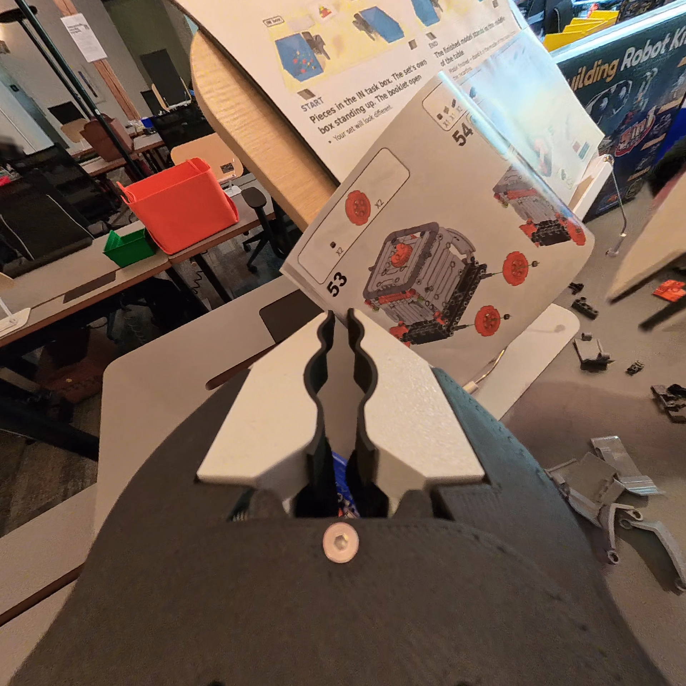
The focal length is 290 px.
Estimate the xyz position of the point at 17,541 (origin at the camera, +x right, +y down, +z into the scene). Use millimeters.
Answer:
(-672, 409, 594)

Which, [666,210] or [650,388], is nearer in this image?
[666,210]

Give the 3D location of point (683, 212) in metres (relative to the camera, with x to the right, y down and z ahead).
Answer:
(0.134, -0.051, 0.113)

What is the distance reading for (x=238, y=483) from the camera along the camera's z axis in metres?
0.06

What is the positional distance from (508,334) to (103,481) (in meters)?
0.46

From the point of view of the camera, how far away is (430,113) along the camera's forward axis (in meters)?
0.14

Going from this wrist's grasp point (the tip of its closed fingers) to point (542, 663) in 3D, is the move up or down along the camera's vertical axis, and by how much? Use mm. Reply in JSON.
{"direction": "down", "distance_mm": 57}

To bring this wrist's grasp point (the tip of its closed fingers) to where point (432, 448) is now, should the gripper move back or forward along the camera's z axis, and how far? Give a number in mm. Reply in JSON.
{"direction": "back", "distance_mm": 82}

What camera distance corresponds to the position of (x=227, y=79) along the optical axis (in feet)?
0.47

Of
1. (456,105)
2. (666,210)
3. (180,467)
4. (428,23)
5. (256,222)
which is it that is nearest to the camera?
(180,467)

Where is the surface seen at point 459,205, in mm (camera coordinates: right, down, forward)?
(58, -68, 143)

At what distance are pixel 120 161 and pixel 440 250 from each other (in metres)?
3.88

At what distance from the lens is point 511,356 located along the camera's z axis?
0.34 meters

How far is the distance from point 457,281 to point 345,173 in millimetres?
83

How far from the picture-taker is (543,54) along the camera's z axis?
0.873 feet

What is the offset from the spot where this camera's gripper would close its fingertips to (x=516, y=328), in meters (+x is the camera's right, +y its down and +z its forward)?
(0.092, 0.008, 0.002)

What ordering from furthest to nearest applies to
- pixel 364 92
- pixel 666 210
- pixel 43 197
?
pixel 43 197
pixel 364 92
pixel 666 210

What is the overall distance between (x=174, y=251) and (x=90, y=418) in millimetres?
1213

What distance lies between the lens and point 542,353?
340mm

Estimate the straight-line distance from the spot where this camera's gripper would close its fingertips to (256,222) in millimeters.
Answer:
1563

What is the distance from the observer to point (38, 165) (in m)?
2.61

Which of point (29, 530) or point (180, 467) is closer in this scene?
point (180, 467)

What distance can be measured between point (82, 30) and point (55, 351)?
5.07 m

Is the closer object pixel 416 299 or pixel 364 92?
pixel 416 299

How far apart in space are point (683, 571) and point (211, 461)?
0.32 m

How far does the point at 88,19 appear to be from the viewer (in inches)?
184.06

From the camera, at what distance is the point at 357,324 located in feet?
0.40
